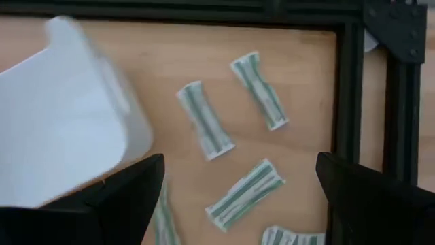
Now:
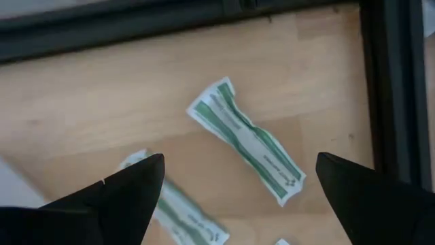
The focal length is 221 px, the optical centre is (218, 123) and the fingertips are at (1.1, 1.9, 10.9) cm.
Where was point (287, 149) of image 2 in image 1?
[281, 101]
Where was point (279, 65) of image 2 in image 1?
[286, 54]
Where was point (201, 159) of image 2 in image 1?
[230, 94]
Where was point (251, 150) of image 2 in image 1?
[260, 94]
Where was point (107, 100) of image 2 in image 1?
[187, 50]
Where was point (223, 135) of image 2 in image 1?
[245, 83]
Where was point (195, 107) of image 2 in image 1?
[234, 64]
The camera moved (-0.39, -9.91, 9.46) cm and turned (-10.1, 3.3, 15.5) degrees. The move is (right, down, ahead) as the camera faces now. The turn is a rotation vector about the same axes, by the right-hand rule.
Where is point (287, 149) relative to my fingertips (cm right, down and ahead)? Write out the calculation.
Match in image 1: (281, 101)
Lens distortion: small
With the camera's turn undone = (281, 101) rotated by (10.1, -3.3, -15.5) degrees = (256, 47)
Disparity in y = 47 - 149 = -102 px
Pixels from centre = 47 - 123 = -76 px
Depth = (focal length · move down - pixels from centre · move ahead) / disparity = (221 · (-9.91) - (-76) · 9.46) / (-102) = (-2190.11 - (-718.96)) / (-102) = -1471.15 / (-102) = 14.4 cm
Right of the camera = (x - centre x) · depth / focal length = (287 - 218) · 14.4 / 221 = 4.5 cm
Down from the camera = (y - centre y) · depth / focal length = (149 - 123) · 14.4 / 221 = 1.7 cm
From the fingertips = (right, down, depth) - fingertips = (4.5, 1.7, 14.4) - (1.1, 1.9, 10.9) = (3.4, -0.2, 3.5) cm
Is that point where the fingertips would close? no
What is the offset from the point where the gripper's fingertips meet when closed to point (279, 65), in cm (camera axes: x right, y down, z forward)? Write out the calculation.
Match in image 1: (286, 54)
Lens distortion: small
With the camera's turn undone = (286, 54) rotated by (10.1, -3.3, -15.5) degrees = (250, -6)
Disparity in y = -6 - 65 = -71 px
Pixels from centre = -6 - 123 = -129 px
Depth = (focal length · move down - pixels from centre · move ahead) / disparity = (221 · (-9.91) - (-129) · 9.46) / (-71) = (-2190.11 - (-1220.34)) / (-71) = -969.77 / (-71) = 13.7 cm
Right of the camera = (x - centre x) · depth / focal length = (279 - 218) · 13.7 / 221 = 3.8 cm
Down from the camera = (y - centre y) · depth / focal length = (65 - 123) · 13.7 / 221 = -3.6 cm
From the fingertips = (right, down, depth) - fingertips = (3.8, -3.6, 13.7) - (1.1, 1.9, 10.9) = (2.7, -5.5, 2.8) cm
Is that point where the fingertips would close? no
